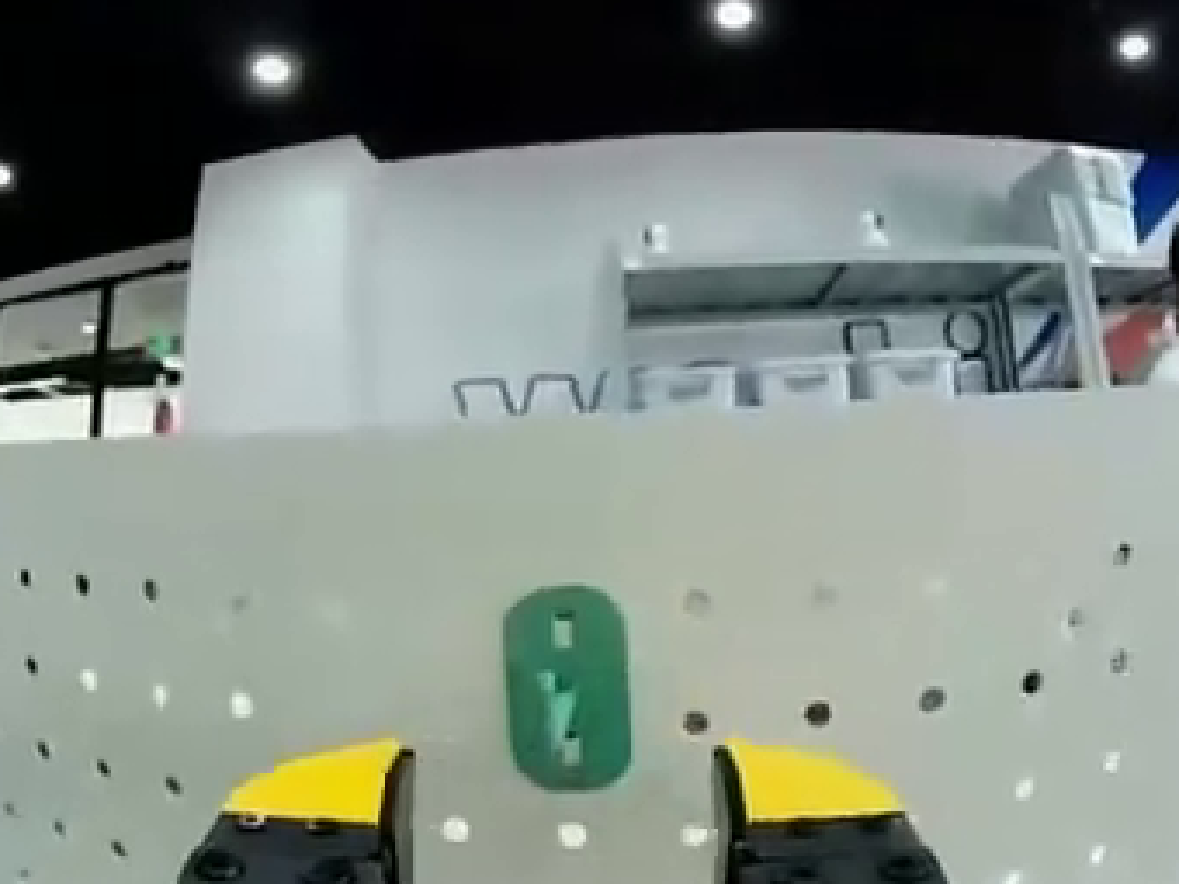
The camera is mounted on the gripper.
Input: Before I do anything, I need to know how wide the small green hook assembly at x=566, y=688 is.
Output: 2.6 centimetres
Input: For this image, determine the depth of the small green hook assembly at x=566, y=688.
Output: 14.3 centimetres
